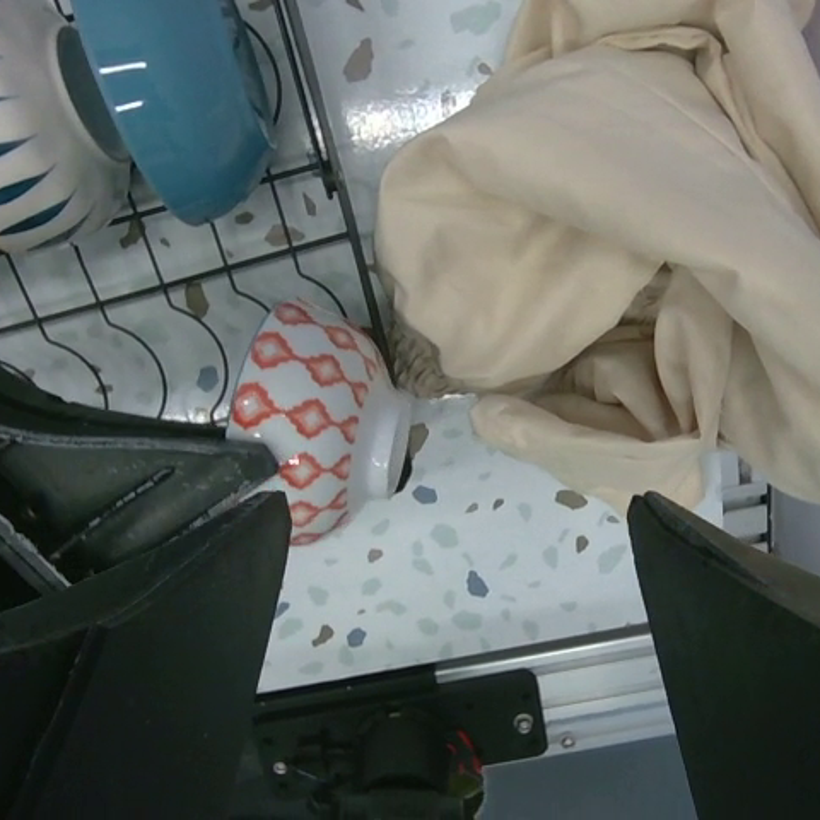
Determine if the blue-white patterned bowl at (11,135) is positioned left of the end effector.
yep
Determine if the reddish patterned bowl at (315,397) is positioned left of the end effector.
yep
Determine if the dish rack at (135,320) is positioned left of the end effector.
yep
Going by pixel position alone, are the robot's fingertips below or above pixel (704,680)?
In the picture, the robot's fingertips are above pixel (704,680).
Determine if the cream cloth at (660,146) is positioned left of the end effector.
nope
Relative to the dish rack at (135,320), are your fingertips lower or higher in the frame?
In the frame, the fingertips appear lower than the dish rack at (135,320).
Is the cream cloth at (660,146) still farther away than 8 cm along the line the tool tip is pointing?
yep
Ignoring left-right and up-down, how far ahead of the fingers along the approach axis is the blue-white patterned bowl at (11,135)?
That'd be 15.6 cm.
